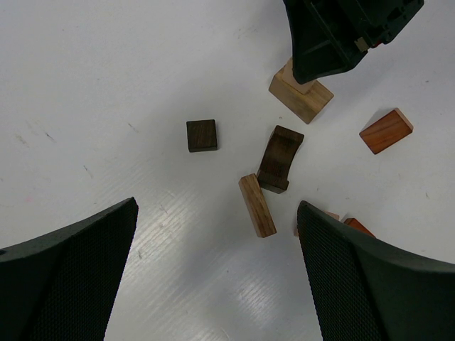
<question>A pointer held at the reddish block at (x=385, y=131) should indicate the tan bar. Which way in the image does it aim horizontally, right or left?
1. right 2. left</question>
<answer>2. left</answer>
<question>If this image loads line by line from the bottom up, which of the tan bar or the reddish block at (x=385, y=131) appears on screen first?
1. the tan bar 2. the reddish block</question>
<answer>1. the tan bar</answer>
<question>In image pixels, stepping by dx = x of the dark cube at (x=202, y=135) minus x of the dark arch moves you which way, left or right?
1. right 2. left</question>
<answer>2. left</answer>
<question>After trading the spots of the dark cube at (x=202, y=135) and the reddish block at (x=385, y=131), which way would the reddish block at (x=385, y=131) have moved in the picture, right or left?
1. left 2. right</question>
<answer>1. left</answer>
